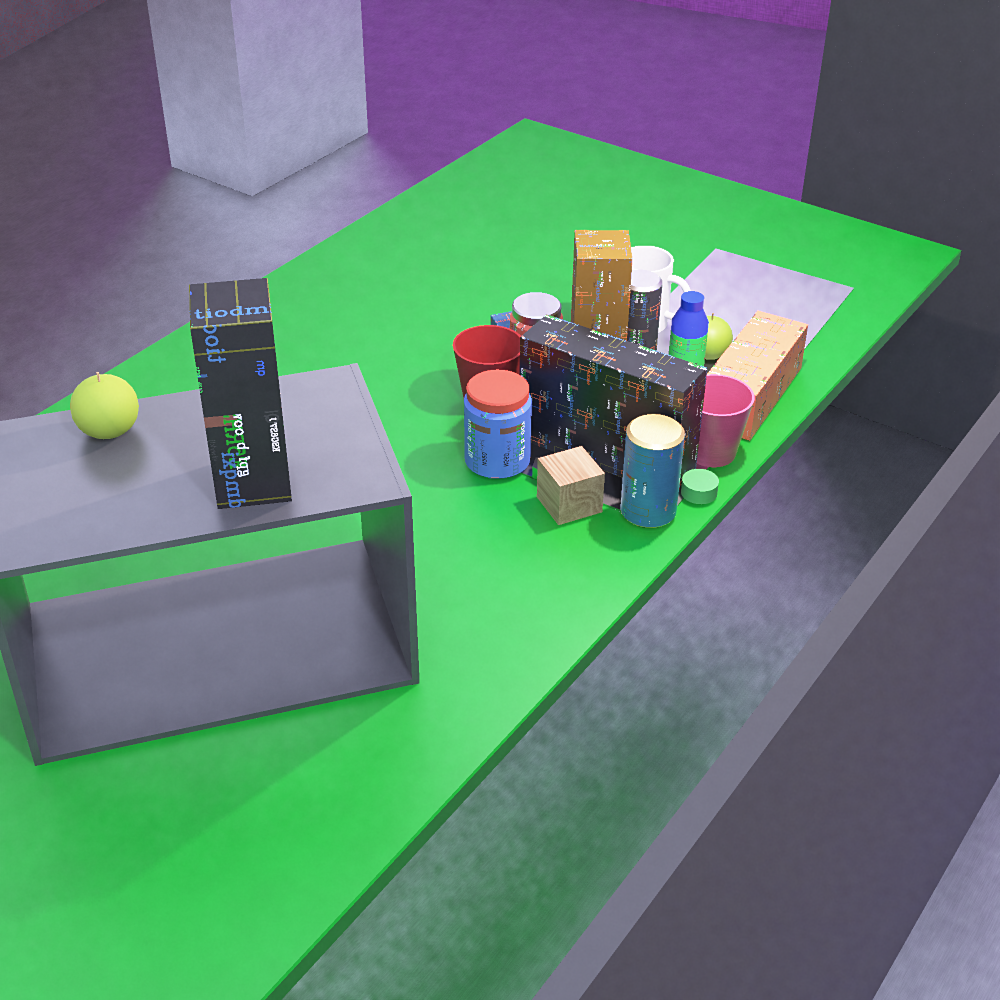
How far into the scene is the box seen at [764, 361], counting from the camera in centimeters? Roughly is fine. Don't use digits.
One hundred eighty-four centimetres
How far into the scene is the can seen at [652, 470], counting from the camera in centimeters? Roughly is fine. Don't use digits.
One hundred sixty-three centimetres
How far into the scene is the surface at [53, 179], counting from the camera in centimeters? Roughly is fine. Don't use digits.
Three hundred seventy-three centimetres
